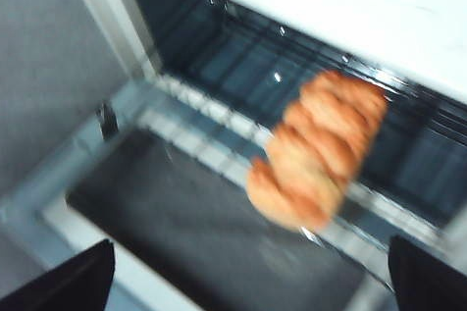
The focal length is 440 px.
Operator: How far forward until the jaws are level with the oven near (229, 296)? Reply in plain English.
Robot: Looking down the gripper's axis, the fingertips are behind the oven near (229, 296) by 16.3 centimetres.
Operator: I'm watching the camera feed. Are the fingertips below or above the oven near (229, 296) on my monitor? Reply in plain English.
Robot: The fingertips appear above the oven near (229, 296) in the 2D image.
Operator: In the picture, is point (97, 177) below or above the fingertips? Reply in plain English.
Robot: In the picture, point (97, 177) is above the fingertips.
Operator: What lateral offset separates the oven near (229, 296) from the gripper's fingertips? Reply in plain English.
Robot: I need to move sideways to line up with the oven near (229, 296), and the move is 1.7 centimetres left.
